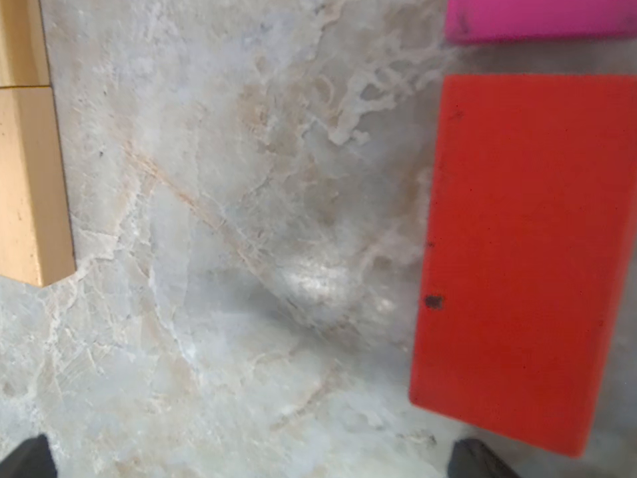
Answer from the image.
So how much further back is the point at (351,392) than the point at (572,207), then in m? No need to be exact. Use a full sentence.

The front-to-back separation from the point at (572,207) back to the point at (351,392) is 0.04 metres.

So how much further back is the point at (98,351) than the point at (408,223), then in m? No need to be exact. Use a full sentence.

The front-to-back separation from the point at (408,223) back to the point at (98,351) is 0.05 metres.

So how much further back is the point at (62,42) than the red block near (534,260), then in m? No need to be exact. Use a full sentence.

The front-to-back separation from the red block near (534,260) back to the point at (62,42) is 0.04 metres.

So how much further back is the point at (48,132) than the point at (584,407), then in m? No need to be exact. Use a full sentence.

The front-to-back separation from the point at (584,407) back to the point at (48,132) is 0.05 metres.

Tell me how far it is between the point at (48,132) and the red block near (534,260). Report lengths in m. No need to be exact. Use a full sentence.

Between the point at (48,132) and the red block near (534,260), the distance is 0.14 metres.

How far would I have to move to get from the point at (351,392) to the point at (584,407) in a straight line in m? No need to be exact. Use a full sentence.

distance from the point at (351,392) to the point at (584,407) is roughly 0.05 metres

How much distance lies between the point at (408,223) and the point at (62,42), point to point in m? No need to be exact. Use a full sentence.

The actual distance between the point at (408,223) and the point at (62,42) is close to 0.11 metres.

